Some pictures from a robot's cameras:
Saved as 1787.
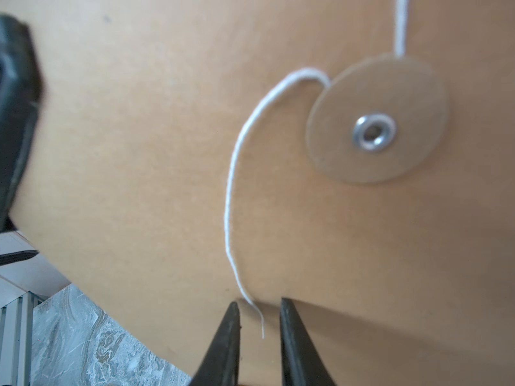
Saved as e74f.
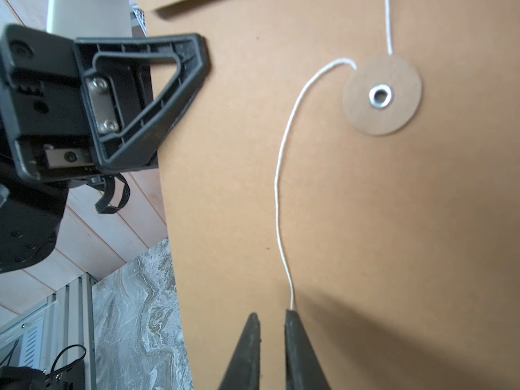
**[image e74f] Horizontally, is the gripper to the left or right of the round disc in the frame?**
left

